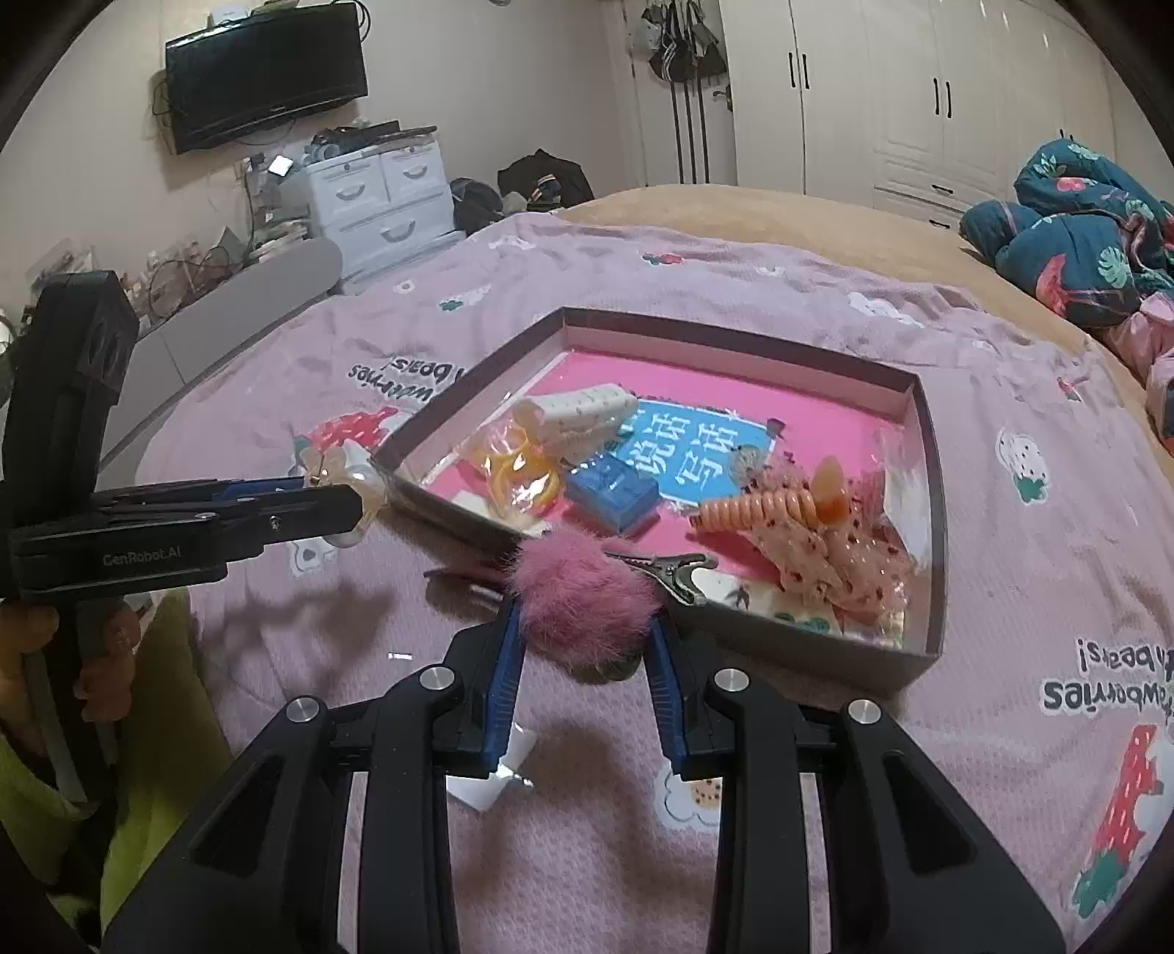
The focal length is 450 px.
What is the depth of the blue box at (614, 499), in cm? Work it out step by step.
Physical span ≈ 5.1 cm
Opposite edges: (569, 473), (653, 522)
Span in pixels = sqrt((653 - 569)^2 + (522 - 473)^2) = 97 px
Depth = focal length * physical span / span in pixels = 450 * 5.1 / 97 = 23.7 cm
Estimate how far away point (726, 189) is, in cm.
126.8
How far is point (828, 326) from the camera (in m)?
0.378
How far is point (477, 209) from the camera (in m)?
1.558
